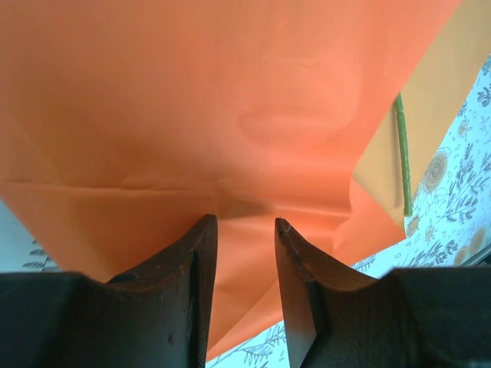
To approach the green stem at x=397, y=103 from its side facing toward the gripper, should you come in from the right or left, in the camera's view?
left
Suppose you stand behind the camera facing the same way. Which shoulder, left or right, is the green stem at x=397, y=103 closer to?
right
